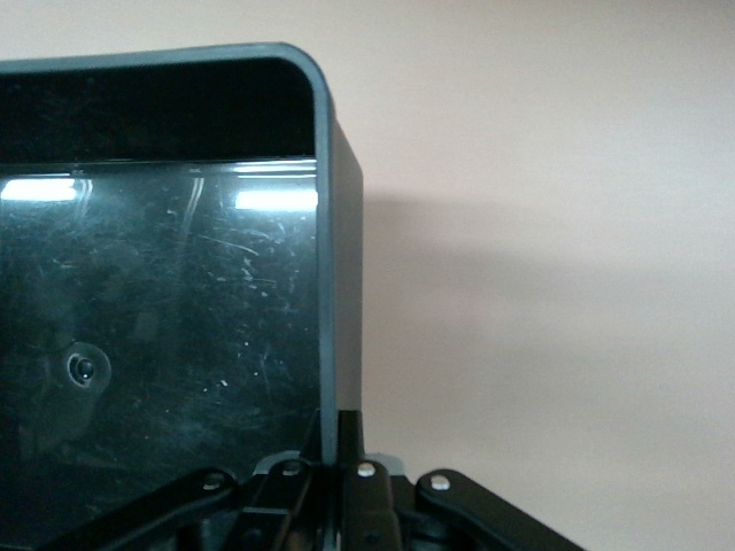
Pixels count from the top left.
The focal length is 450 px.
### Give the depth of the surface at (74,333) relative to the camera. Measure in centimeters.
23.7 centimeters

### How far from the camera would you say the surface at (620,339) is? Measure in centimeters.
36.6 centimeters

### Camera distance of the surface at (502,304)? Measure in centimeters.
36.0 centimeters

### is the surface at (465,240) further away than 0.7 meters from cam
No

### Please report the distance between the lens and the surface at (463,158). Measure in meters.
0.338 meters

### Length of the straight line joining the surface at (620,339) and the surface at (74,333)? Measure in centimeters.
39.0 centimeters

